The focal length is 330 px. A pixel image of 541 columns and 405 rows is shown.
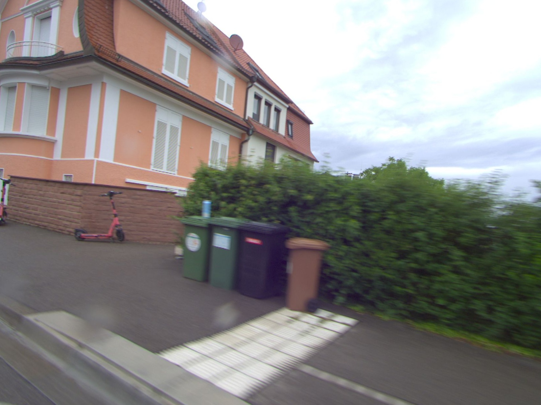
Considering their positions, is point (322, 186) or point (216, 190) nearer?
point (322, 186)

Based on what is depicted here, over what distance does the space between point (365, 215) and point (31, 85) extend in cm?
1454

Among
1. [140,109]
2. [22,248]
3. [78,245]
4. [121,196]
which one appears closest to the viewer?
[22,248]

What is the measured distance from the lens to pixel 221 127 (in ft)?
58.4

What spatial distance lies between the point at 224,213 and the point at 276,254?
1.51 metres

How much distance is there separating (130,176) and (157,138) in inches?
80.9

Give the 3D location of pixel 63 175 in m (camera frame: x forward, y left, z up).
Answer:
(13.23, 7.82, 0.98)

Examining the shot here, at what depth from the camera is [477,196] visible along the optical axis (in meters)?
4.33

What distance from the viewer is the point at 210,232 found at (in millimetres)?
5353

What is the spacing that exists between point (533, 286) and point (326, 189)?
286 centimetres

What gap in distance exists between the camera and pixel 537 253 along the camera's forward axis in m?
3.75

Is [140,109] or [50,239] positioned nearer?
[50,239]

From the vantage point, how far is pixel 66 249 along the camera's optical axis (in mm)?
7118

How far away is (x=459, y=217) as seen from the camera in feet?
14.3

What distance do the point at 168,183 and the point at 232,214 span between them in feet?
32.4

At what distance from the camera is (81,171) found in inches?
496

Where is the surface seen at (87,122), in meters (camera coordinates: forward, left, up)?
(12.71, 6.65, 2.81)

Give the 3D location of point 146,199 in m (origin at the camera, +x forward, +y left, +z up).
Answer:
(9.33, 3.36, 0.06)

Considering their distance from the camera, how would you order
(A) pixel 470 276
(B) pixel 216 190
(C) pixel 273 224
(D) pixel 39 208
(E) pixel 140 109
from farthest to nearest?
1. (E) pixel 140 109
2. (D) pixel 39 208
3. (B) pixel 216 190
4. (C) pixel 273 224
5. (A) pixel 470 276

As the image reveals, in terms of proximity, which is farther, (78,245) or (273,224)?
(78,245)

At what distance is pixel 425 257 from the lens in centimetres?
430

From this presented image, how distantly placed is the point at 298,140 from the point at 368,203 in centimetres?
2121

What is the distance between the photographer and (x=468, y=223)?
4123mm
